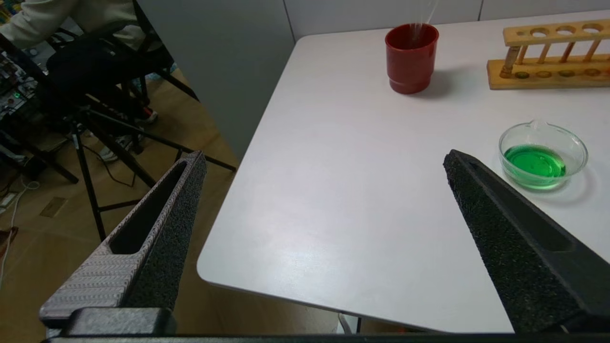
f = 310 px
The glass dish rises 30 millimetres from the table.
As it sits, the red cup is 84 millimetres tall.
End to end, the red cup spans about 113 millimetres.
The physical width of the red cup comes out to 73 millimetres.
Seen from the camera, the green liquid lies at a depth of 397 millimetres.
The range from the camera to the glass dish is 404 millimetres.
